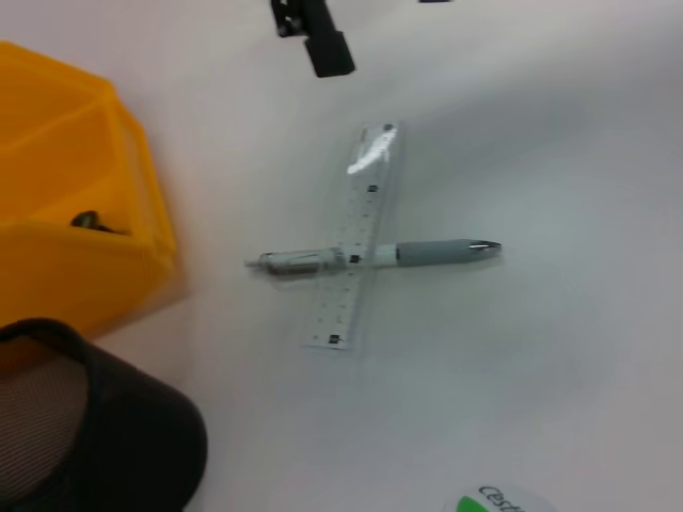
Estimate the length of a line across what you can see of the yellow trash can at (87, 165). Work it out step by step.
Actual size ≈ 16.2 cm
Endpoints: (87, 74), (87, 332)
Apparent size = 332 - 74 = 258 px
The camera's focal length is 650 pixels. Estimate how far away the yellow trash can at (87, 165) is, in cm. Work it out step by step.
Depth = focal length · actual size / apparent size = 650 · 16.2 / 258 = 40.8 cm
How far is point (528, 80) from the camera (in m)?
0.399
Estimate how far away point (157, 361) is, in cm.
38.9
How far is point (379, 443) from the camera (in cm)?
32.6
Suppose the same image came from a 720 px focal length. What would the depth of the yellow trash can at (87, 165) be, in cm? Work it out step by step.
Depth = focal length · actual size / apparent size = 720 · 16.2 / 258 = 45.2 cm
